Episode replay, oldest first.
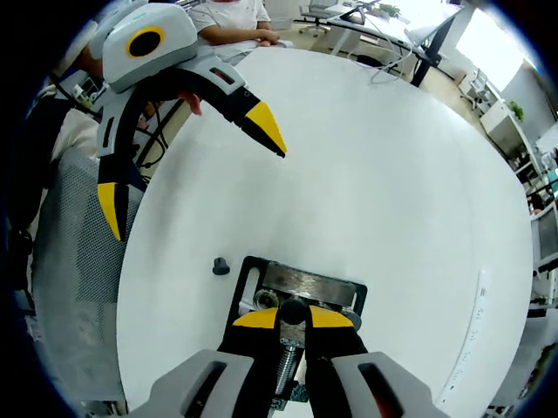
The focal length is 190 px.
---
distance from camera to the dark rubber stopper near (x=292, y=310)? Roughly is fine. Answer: 12 centimetres
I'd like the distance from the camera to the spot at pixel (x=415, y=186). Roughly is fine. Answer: 22 centimetres
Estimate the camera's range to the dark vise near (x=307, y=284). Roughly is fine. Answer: 15 centimetres
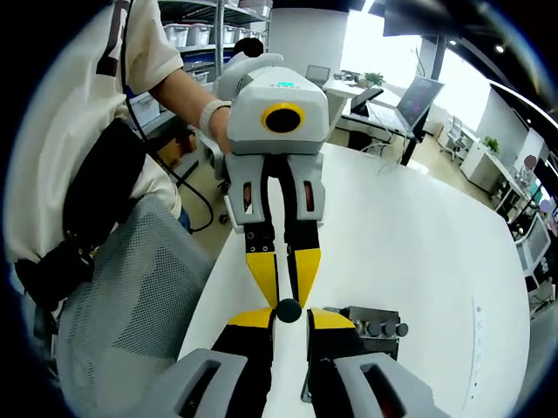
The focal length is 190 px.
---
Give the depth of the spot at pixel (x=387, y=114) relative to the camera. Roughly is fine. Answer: 60 centimetres
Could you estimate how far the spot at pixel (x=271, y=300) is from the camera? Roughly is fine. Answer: 13 centimetres
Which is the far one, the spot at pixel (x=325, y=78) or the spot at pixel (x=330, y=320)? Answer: the spot at pixel (x=325, y=78)
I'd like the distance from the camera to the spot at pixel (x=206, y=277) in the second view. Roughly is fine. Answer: 29 centimetres
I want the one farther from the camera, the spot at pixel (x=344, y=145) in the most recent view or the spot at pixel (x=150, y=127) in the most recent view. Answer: the spot at pixel (x=344, y=145) in the most recent view
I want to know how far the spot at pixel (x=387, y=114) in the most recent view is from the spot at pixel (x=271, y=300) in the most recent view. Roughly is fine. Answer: 83 centimetres
